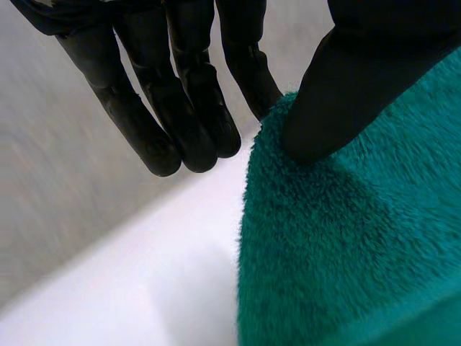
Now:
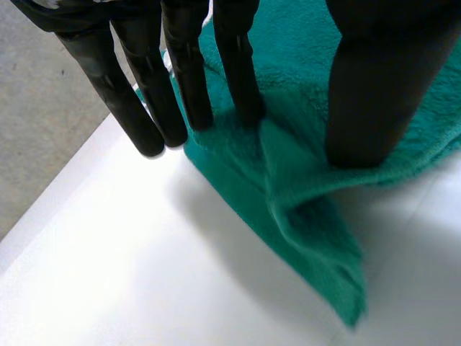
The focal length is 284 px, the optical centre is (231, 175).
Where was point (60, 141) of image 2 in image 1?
[71, 250]
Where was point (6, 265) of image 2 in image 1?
out of view
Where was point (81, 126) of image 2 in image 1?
[95, 239]
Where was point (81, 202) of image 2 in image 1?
[69, 334]
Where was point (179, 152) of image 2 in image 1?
[178, 319]
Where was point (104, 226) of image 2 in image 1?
out of view
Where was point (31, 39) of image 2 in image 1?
[82, 164]
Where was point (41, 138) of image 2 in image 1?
[56, 244]
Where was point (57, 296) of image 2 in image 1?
out of view
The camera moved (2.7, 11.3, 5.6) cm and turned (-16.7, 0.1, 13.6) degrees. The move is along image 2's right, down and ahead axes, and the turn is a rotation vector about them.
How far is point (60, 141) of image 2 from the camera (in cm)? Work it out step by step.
In image 1: (71, 250)
Lens distortion: small
With the camera's turn undone = (71, 250) rotated by (16.7, -0.1, -13.6) degrees = (90, 200)
Parallax in y = 200 - 141 = 59 px
Pixels from centre = 200 - 175 = 25 px
Depth = (focal length × move down - pixels from centre × move ahead) / parallax = (284 × 11.3 - 25 × 5.6) / 59 = (3209.2 - 140) / 59 = 3069.2 / 59 = 52.0 cm
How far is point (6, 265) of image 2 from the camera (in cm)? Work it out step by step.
In image 1: out of view, so can't triangulate
Depth by eye ≈ 42.6 cm
